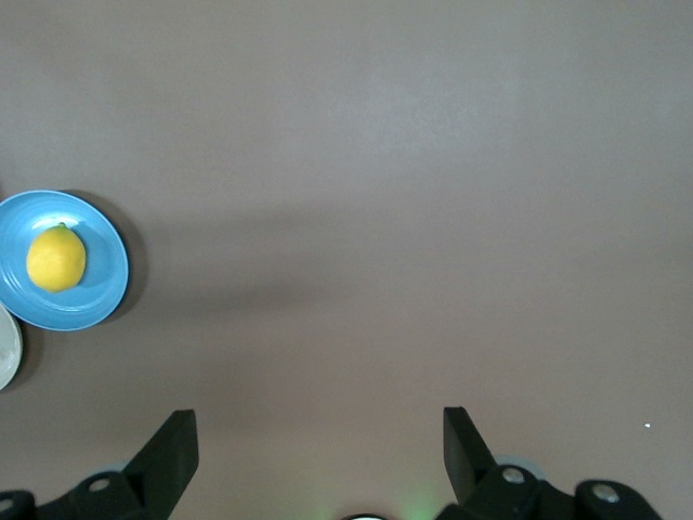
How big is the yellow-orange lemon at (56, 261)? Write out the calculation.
Physical span ≈ 7.8 cm
Opposite edges: (42, 232), (69, 287)
Span in pixels = √((69 − 42)² + (287 − 232)²) = 61 px
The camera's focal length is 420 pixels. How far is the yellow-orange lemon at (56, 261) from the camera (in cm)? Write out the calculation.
Depth = focal length × physical span / span in pixels = 420 × 7.8 / 61 = 53.7 cm
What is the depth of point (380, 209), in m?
0.590
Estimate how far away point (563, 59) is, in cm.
54.9
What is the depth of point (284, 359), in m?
0.639
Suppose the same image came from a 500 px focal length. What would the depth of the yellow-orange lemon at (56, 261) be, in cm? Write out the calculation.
Depth = focal length × physical span / span in pixels = 500 × 7.8 / 61 = 63.9 cm
